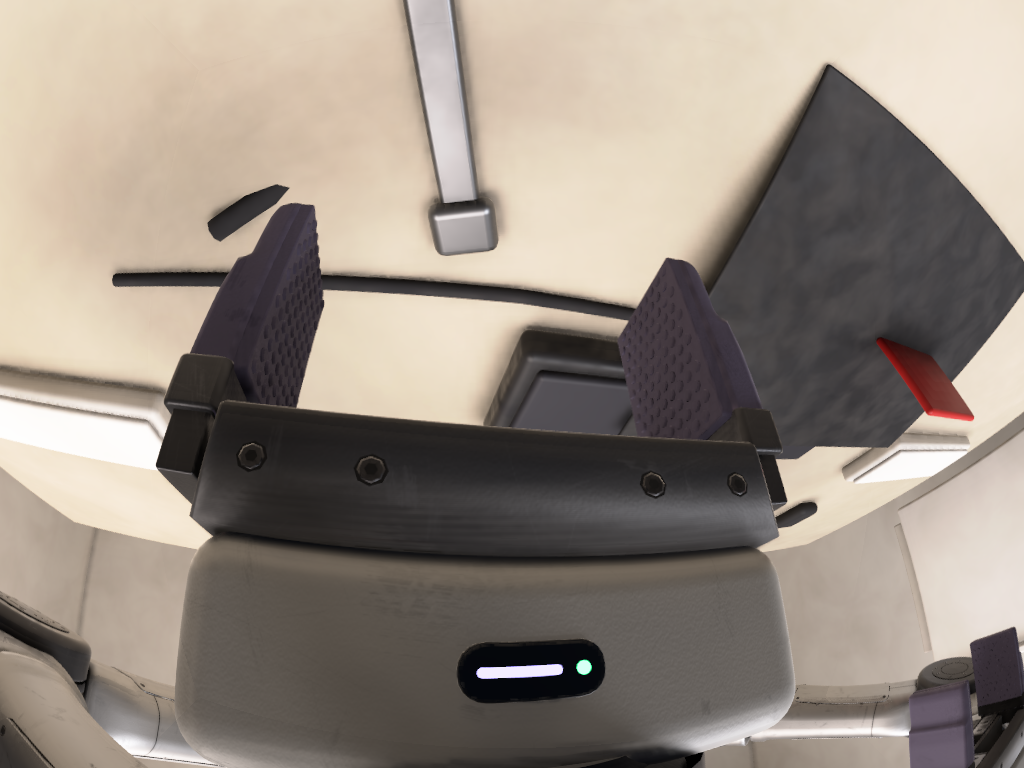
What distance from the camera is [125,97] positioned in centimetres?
15.1

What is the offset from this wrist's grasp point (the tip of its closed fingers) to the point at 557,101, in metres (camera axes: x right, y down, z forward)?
(0.029, -0.108, 0.070)

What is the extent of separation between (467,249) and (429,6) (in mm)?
137

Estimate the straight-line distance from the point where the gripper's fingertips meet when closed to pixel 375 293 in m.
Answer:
0.192

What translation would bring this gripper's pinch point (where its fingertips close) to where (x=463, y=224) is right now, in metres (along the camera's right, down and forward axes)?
(-0.019, -0.057, 0.114)

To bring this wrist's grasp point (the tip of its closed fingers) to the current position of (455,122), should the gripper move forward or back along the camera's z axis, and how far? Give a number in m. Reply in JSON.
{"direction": "forward", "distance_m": 0.070}

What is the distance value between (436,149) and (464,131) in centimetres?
1.7

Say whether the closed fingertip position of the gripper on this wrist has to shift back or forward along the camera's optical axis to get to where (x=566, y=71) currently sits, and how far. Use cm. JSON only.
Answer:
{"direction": "forward", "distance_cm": 5.6}

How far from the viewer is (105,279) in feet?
0.809

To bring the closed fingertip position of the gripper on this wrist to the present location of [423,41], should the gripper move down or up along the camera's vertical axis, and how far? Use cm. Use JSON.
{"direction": "up", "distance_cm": 11.9}

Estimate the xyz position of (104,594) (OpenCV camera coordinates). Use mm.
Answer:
(-2669, 1378, 1978)

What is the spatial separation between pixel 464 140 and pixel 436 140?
0.014m

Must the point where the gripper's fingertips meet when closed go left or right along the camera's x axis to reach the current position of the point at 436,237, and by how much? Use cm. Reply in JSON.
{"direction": "left", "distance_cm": 3.5}

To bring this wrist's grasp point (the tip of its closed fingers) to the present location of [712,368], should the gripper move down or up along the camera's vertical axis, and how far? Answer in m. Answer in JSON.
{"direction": "down", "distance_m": 0.026}

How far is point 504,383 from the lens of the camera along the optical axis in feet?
1.205

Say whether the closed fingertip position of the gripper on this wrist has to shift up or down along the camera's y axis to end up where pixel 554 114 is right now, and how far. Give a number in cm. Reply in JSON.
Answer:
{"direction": "up", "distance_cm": 10.4}

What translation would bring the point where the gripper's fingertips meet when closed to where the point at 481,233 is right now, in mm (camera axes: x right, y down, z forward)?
(-10, -53, 120)

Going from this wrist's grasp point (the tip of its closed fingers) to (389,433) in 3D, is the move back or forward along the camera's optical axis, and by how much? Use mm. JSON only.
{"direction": "back", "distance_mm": 62}

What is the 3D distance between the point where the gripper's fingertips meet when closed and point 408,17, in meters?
0.134

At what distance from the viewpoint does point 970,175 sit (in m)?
0.204
